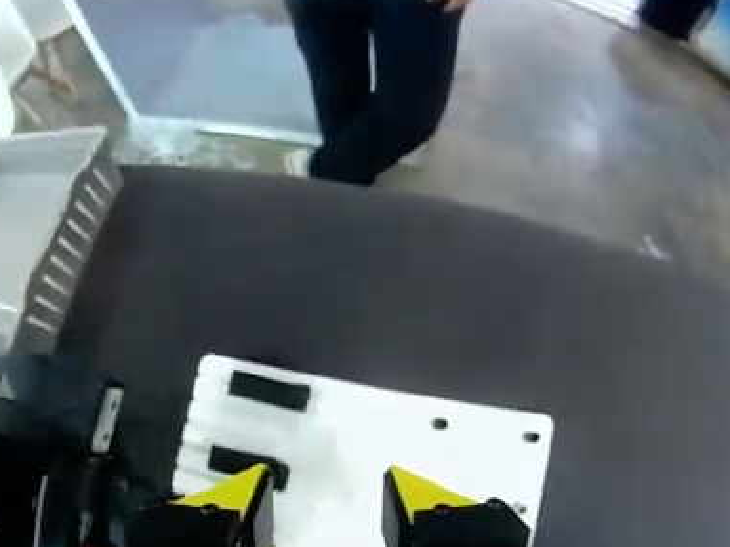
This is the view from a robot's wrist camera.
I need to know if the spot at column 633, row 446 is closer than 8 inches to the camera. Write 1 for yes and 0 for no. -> 0
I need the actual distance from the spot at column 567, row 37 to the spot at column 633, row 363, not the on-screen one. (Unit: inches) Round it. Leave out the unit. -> 81
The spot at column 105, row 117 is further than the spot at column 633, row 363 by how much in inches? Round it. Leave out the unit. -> 45
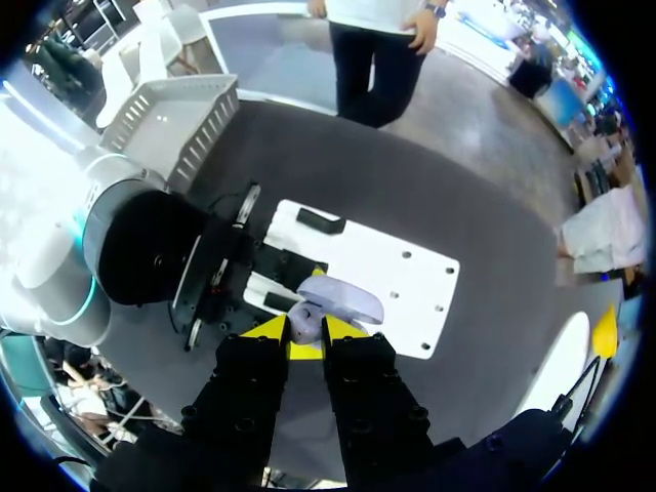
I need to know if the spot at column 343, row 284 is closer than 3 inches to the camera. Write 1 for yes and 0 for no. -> 0
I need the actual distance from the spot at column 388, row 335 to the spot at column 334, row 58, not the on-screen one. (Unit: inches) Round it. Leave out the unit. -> 35
